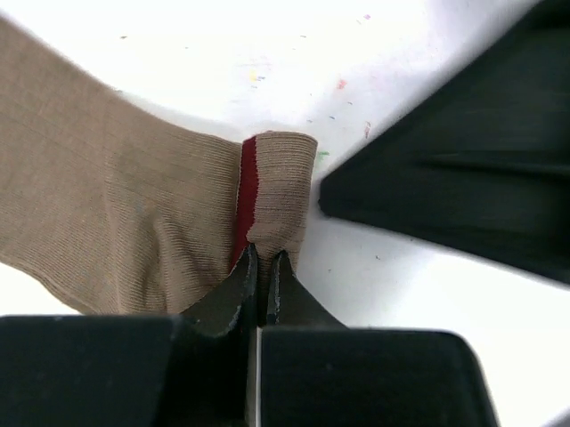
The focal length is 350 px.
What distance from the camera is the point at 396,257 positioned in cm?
19.6

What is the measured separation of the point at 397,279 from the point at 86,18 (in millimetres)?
195

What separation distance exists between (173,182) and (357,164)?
0.260 ft

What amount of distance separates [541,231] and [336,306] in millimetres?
114

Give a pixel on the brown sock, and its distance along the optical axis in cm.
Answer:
(106,223), 14.1 cm

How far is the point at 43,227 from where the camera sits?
0.442 feet

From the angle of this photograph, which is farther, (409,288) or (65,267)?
(409,288)

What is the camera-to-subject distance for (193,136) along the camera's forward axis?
0.15 metres

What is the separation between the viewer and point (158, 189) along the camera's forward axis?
0.15m

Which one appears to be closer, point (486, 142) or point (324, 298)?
point (486, 142)

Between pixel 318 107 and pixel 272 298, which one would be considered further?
pixel 318 107

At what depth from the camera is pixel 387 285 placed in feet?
0.64

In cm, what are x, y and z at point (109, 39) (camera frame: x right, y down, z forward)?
(-7.3, -7.4, 14.5)

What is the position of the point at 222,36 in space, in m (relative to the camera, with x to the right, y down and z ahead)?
(-0.029, -0.083, 0.161)

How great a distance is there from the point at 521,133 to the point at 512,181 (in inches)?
0.46

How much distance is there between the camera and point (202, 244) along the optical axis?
14.9 centimetres

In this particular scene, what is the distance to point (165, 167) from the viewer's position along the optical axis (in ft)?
0.48

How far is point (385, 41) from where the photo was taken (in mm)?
190
